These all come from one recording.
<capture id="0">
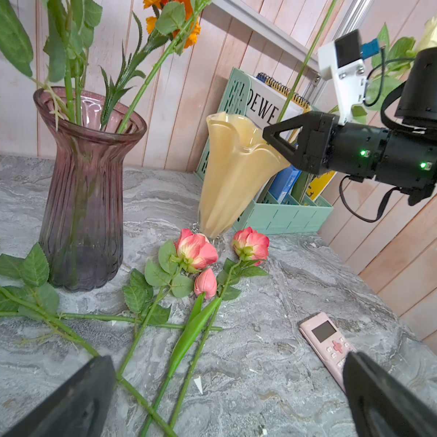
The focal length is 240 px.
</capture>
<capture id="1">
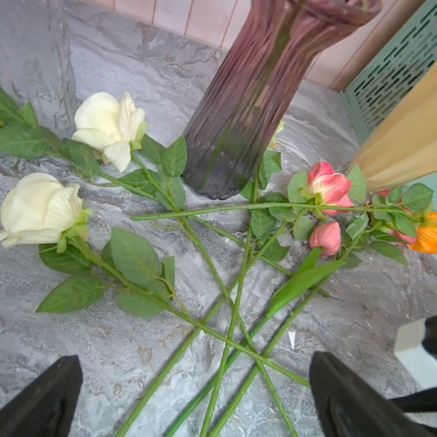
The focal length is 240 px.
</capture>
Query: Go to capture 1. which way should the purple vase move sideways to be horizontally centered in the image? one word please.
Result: left
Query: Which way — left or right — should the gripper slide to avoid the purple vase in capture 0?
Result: right
